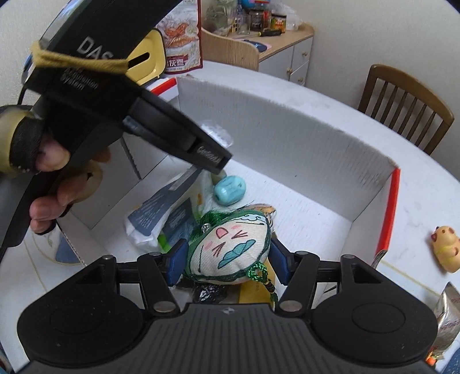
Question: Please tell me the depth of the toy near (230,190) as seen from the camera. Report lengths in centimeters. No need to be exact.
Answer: about 24 centimeters

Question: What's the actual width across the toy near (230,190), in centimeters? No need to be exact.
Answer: about 4 centimeters

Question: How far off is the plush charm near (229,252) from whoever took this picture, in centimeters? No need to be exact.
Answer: about 12 centimeters

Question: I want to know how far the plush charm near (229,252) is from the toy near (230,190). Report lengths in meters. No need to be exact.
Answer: about 0.13 meters

